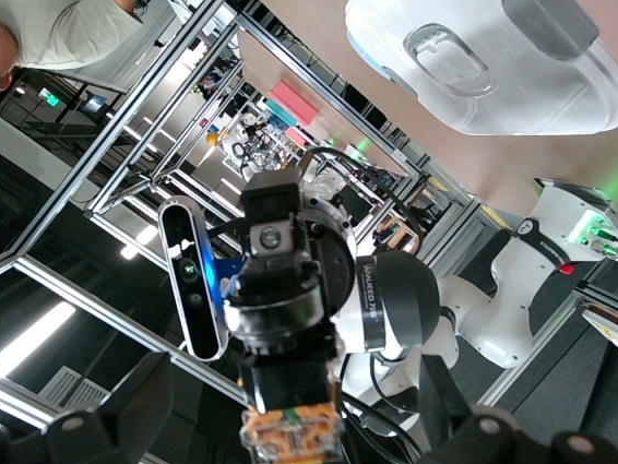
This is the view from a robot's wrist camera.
Please say distance from gripper finger tip until the switch located at [293, 436].
95 mm
